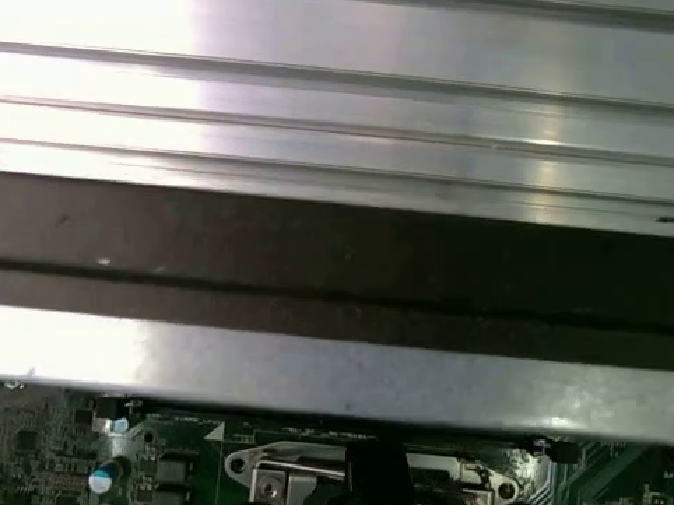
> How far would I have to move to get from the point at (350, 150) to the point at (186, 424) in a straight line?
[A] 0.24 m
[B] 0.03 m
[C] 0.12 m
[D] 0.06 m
[C]
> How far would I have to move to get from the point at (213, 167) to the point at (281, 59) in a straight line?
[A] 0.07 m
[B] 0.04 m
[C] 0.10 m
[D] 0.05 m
[D]
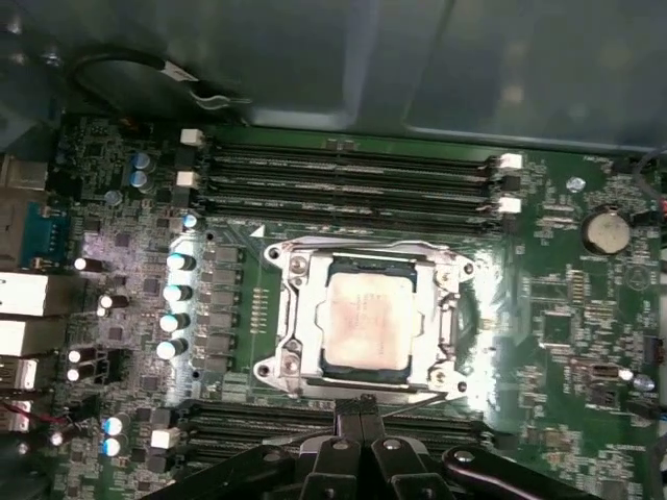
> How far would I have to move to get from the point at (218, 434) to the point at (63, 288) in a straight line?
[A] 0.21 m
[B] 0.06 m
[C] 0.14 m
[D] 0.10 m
[D]
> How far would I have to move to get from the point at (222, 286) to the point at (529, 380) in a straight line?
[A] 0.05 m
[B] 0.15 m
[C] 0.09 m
[B]
